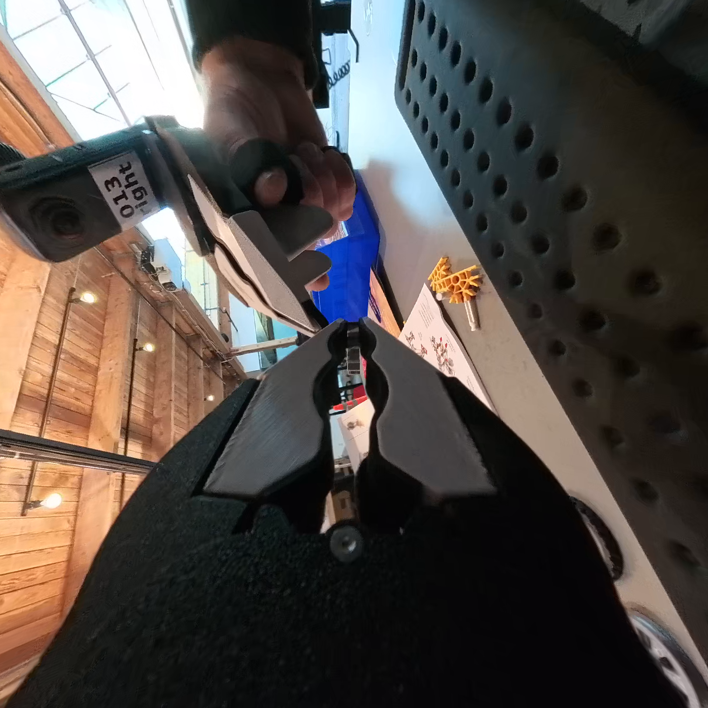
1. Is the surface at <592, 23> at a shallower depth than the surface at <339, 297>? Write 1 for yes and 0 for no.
1
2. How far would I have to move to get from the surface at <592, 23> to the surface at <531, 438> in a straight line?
Roughly 8.3 in.
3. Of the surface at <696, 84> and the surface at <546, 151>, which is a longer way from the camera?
The surface at <546, 151>.
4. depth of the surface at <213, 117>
Roughly 6.5 in.
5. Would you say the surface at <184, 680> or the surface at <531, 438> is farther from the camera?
The surface at <531, 438>.
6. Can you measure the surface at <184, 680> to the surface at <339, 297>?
Roughly 20.3 in.
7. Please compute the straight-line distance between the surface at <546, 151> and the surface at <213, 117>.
Roughly 6.7 in.
